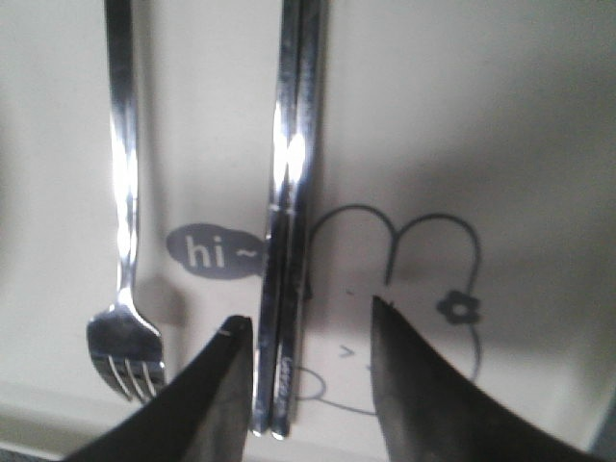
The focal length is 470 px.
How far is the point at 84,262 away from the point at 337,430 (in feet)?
0.324

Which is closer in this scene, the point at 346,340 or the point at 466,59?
the point at 466,59

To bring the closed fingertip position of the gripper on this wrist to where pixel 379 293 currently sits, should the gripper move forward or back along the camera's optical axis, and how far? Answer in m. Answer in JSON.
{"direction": "forward", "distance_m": 0.021}

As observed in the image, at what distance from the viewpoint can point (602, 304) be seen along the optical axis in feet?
0.409

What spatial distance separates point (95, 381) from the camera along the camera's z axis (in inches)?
6.62

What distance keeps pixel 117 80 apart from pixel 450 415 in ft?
0.361

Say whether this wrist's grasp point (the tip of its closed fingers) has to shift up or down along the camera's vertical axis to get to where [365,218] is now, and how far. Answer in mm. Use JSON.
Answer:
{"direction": "up", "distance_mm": 32}

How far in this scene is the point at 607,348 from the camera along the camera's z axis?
0.410 ft

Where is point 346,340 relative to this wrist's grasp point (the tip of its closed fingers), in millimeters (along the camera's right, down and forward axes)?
(10, 5, 29)

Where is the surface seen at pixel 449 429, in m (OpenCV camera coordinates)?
(0.021, 0.030, 0.069)

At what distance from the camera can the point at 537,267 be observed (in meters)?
0.127

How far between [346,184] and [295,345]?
54 mm

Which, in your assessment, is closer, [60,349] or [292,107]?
[292,107]

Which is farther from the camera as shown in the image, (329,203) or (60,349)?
(60,349)

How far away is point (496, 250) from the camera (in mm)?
127

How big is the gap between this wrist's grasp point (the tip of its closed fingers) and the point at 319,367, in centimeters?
3.8

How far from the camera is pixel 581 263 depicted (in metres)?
0.125

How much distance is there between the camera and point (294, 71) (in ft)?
0.385

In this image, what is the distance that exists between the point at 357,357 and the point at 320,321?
1.6cm

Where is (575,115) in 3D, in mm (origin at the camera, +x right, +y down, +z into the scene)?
(63, -24, 112)

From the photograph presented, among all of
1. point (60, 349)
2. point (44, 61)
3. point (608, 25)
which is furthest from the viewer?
point (60, 349)

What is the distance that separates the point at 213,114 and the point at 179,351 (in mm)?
80

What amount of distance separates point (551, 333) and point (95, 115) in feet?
0.460

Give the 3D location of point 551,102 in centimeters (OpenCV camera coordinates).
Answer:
(5.8, -2.7, 11.2)

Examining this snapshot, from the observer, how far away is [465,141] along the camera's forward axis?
0.388 ft

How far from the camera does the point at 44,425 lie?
0.175 metres

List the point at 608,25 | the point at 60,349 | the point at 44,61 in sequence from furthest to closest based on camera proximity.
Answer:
the point at 60,349, the point at 44,61, the point at 608,25
